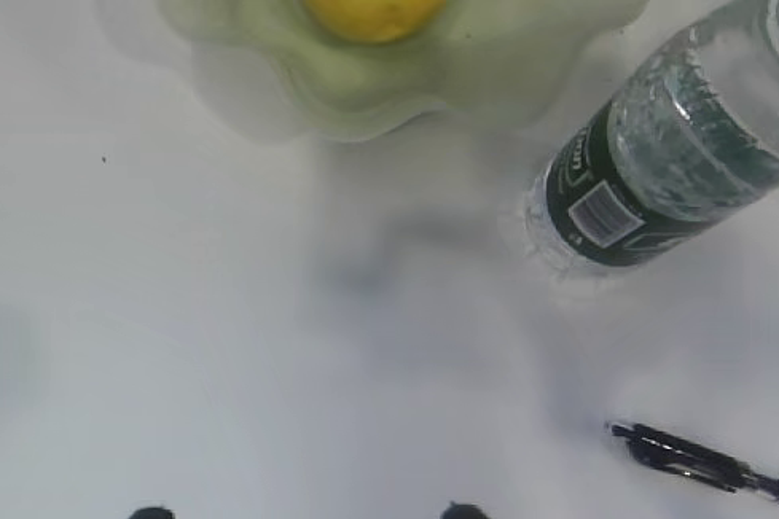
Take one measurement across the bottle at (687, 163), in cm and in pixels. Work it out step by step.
True size ~ 5.7 cm
Endpoints: (634, 74), (720, 220)
Size in the image = sqrt((720 - 634)**2 + (220 - 74)**2) = 169 px
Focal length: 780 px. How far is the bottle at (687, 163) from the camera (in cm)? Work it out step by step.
Distance = focal length * true size / size in the image = 780 * 5.7 / 169 = 26.3 cm
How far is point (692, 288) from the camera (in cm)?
35.6
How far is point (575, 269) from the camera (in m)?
0.341
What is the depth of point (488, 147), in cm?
36.1
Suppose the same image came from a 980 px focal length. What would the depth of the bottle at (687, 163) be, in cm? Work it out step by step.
Distance = focal length * true size / size in the image = 980 * 5.7 / 169 = 33.1 cm
